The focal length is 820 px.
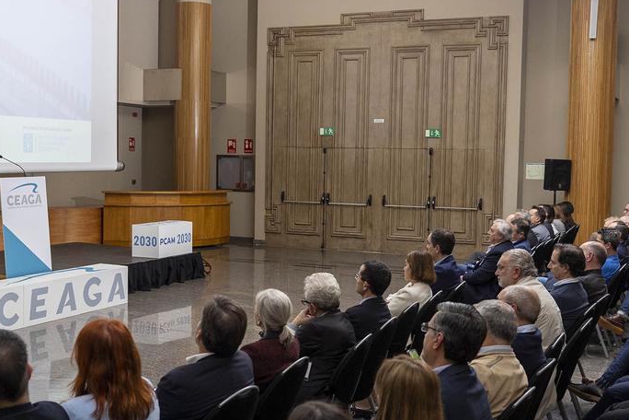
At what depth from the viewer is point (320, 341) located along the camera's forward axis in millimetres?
3856

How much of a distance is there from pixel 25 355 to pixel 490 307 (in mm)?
1855

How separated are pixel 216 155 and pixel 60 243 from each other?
157 inches

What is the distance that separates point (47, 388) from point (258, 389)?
8.46 feet

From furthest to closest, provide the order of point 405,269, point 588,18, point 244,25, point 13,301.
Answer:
point 244,25 → point 588,18 → point 13,301 → point 405,269

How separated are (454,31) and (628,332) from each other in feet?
22.1

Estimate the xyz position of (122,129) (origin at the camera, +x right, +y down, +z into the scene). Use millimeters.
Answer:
(-3237, -1357, 13799)

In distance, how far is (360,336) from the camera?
14.4ft

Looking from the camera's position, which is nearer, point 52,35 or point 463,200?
point 52,35

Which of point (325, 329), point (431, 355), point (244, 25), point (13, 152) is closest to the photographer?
point (431, 355)

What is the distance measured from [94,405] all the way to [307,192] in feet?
36.2

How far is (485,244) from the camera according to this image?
12.3m

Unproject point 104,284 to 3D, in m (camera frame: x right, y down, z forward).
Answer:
(-1.98, 0.70, 7.68)

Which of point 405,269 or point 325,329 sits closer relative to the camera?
point 325,329

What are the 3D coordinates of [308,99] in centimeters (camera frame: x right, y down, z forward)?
(-10, -180, 1344)

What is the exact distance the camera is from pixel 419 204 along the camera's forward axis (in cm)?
1276

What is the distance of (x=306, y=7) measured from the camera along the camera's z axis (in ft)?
43.9

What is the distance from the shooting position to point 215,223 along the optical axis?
13069mm

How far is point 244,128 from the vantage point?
1415cm

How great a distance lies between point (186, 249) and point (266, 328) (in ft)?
21.2

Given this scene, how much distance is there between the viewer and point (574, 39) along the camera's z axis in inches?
449

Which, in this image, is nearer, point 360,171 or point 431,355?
point 431,355

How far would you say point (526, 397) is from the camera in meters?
2.81
